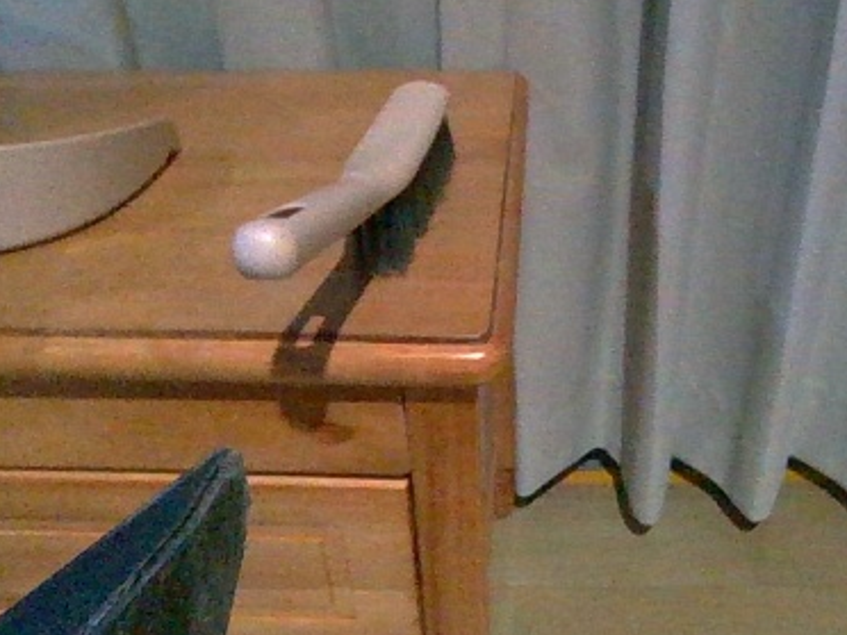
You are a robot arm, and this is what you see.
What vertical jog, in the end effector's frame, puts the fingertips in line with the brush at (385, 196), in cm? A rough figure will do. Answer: down 12 cm
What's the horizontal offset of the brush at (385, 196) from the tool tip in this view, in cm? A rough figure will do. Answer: left 8 cm
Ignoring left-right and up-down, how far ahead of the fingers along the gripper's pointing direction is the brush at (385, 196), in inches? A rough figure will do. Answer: approximately 13 in
